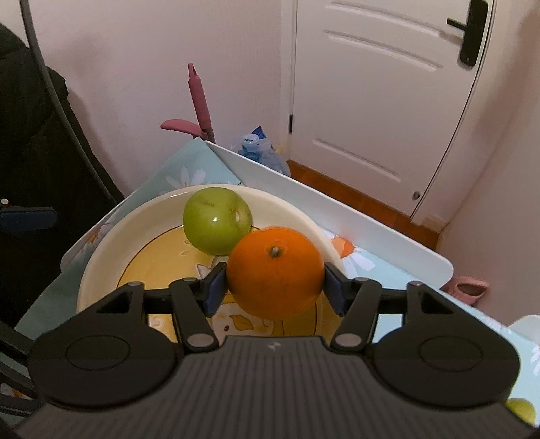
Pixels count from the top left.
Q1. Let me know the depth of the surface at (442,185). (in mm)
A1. About 955 millimetres from the camera.

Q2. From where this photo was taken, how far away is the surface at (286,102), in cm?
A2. It's roughly 119.1 centimetres from the lens.

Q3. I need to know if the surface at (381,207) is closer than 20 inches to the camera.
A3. Nope.

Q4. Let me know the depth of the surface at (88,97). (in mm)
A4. The surface at (88,97) sits about 449 millimetres away.

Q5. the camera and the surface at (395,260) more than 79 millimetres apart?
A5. Yep.

